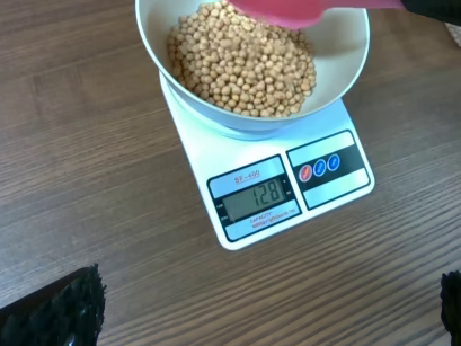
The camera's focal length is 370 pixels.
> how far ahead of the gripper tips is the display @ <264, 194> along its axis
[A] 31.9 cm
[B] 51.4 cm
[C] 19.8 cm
C
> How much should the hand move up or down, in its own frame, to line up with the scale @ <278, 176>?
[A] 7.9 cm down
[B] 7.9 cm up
A
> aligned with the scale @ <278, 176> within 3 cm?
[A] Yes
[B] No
B
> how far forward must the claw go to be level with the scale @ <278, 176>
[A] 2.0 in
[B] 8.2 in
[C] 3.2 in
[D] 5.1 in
B
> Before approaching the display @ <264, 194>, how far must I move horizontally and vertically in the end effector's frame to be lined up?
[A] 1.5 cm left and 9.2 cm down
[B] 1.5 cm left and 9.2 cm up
A
